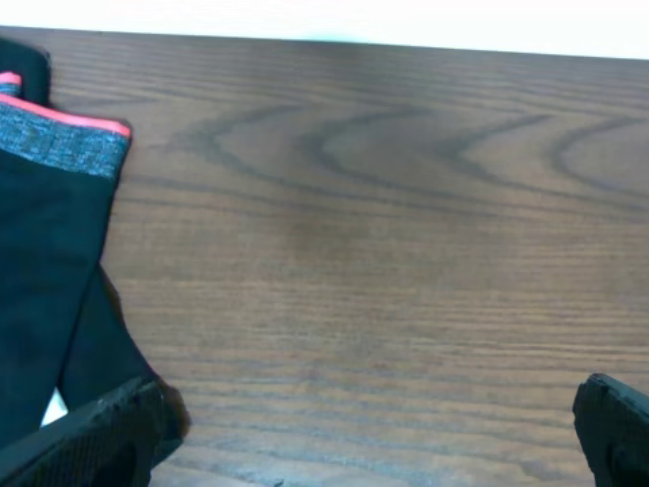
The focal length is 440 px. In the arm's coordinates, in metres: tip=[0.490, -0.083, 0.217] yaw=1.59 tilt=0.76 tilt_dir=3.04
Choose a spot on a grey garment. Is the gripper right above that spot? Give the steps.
Grey garment: pixel (72, 148)
Spot straight below the gripper: (331, 385)
Gap right in the picture ~ -0.196 m
Gap up in the picture ~ 0.165 m
Picture right, in the arm's axes = (cos(yaw), sin(yaw)) = (cos(1.59), sin(1.59)) = (-0.019, 1.000)
Picture up, in the arm's axes = (-sin(yaw), cos(yaw)) = (-1.000, -0.019)
Move = gap right * picture right + gap up * picture up = -0.196 * (-0.019, 1.000) + 0.165 * (-1.000, -0.019) = (-0.161, -0.199) m
New position = tip + move = (0.490, -0.083) + (-0.161, -0.199) = (0.329, -0.282) m
Distance to move = sqrt((-0.161)**2 + (-0.199)**2) = 0.256 m
Lined up (within 0.02 m)? 0.256 >= 0.02, so no
